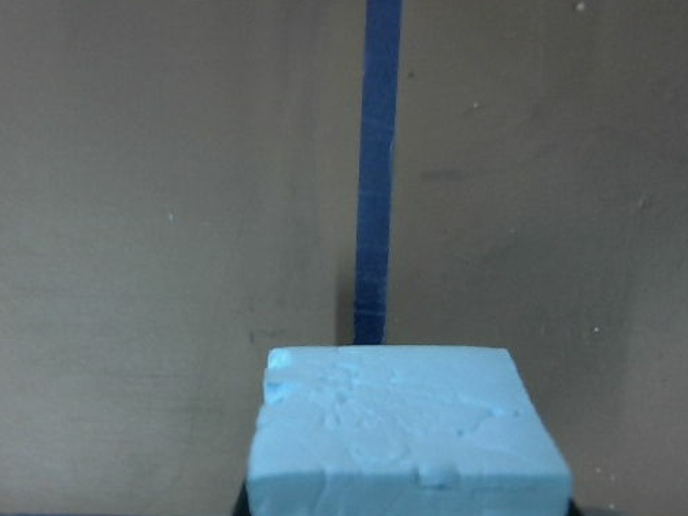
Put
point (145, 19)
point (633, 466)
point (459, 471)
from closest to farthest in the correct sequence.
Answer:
point (459, 471), point (145, 19), point (633, 466)

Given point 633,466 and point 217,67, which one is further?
point 633,466

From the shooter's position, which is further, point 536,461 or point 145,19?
point 145,19

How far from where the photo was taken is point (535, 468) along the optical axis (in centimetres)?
11.2

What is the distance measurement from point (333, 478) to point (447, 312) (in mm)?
95

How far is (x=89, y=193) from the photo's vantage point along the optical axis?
18.8 centimetres

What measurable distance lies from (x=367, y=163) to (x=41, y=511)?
0.509ft

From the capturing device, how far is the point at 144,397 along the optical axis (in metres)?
0.202

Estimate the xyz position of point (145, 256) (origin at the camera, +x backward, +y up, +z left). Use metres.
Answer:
(-0.192, 0.000, 0.060)

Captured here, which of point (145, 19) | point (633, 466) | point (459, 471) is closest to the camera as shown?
point (459, 471)

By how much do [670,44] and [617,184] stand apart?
4.2cm

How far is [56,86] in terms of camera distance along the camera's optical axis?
0.594 ft

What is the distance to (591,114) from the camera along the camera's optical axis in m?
0.184

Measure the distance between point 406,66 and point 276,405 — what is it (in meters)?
0.104

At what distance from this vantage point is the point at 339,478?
0.365 feet

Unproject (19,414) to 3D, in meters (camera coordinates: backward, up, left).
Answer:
(-0.202, -0.049, 0.102)

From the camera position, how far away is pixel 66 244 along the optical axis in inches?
7.51

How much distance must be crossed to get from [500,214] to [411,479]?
0.330 feet

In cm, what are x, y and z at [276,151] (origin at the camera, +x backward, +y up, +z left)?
(-18.5, 3.1, 2.0)

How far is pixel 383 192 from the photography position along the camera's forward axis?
188mm

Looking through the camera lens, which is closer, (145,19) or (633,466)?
(145,19)

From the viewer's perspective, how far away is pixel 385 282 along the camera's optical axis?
0.638 ft
